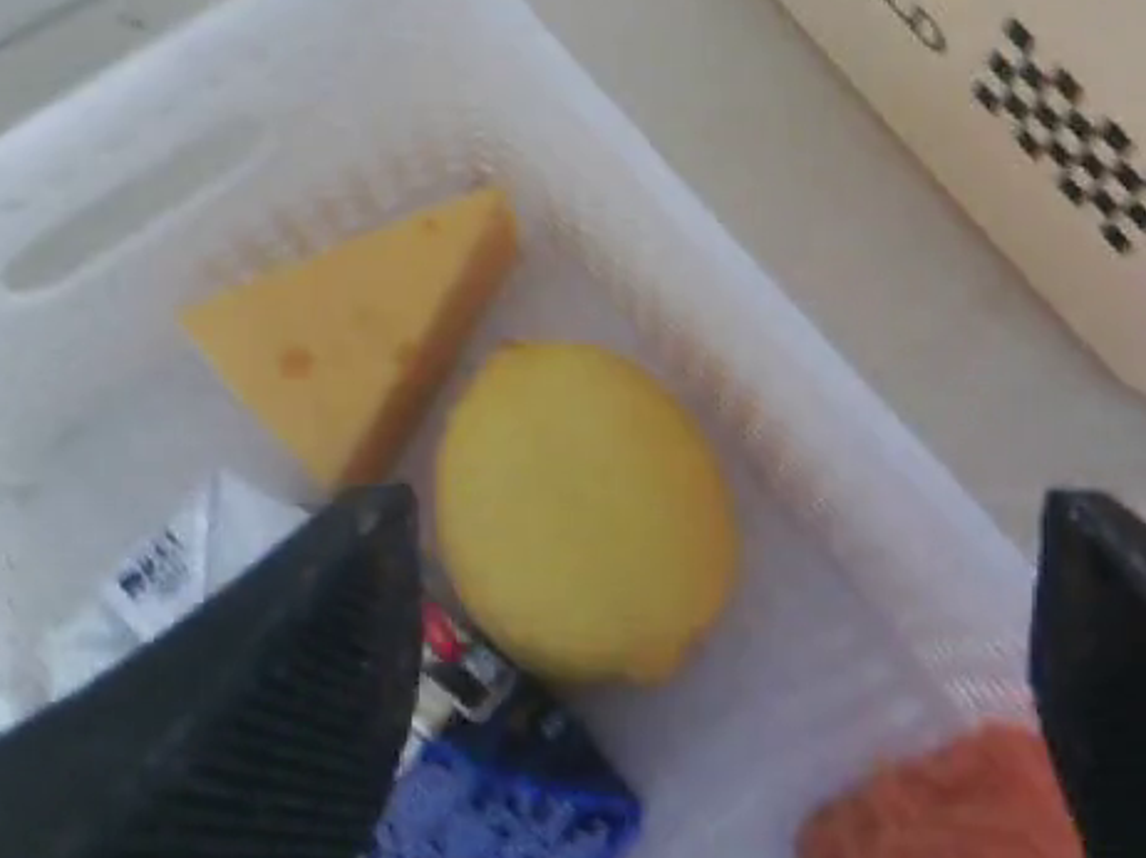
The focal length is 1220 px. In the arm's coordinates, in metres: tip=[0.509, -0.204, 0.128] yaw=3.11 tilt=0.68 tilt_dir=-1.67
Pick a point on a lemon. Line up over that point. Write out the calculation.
Lemon: pixel (586, 507)
Spot straight below the gripper: (702, 608)
Error right in the picture ≈ -0.022 m
Error up in the picture ≈ 0.017 m
Picture right, in the arm's axes = (cos(yaw), sin(yaw)) = (cos(3.11), sin(3.11)) = (-1.000, 0.032)
Picture up, in the arm's axes = (-sin(yaw), cos(yaw)) = (-0.032, -1.000)
Move = error right * picture right + error up * picture up = -0.022 * (-1.000, 0.032) + 0.017 * (-0.032, -1.000) = (0.021, -0.018) m
Goal = tip + move = (0.509, -0.204) + (0.021, -0.018) = (0.530, -0.222) m
Distance to move = sqrt(0.021^2 + (-0.018)^2) = 0.028 m
Lined up before the move (within 0.02 m)? 0.028 >= 0.02, so no
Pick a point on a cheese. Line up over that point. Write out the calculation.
Cheese: pixel (343, 343)
Spot straight below the gripper: (702, 608)
Error right in the picture ≈ -0.072 m
Error up in the picture ≈ 0.051 m
Picture right, in the arm's axes = (cos(yaw), sin(yaw)) = (cos(3.11), sin(3.11)) = (-1.000, 0.032)
Picture up, in the arm's axes = (-sin(yaw), cos(yaw)) = (-0.032, -1.000)
Move = error right * picture right + error up * picture up = -0.072 * (-1.000, 0.032) + 0.051 * (-0.032, -1.000) = (0.070, -0.053) m
Goal = tip + move = (0.509, -0.204) + (0.070, -0.053) = (0.579, -0.257) m
Distance to move = sqrt(0.070^2 + (-0.053)^2) = 0.088 m
Lined up before the move (within 0.02 m)? 0.088 >= 0.02, so no
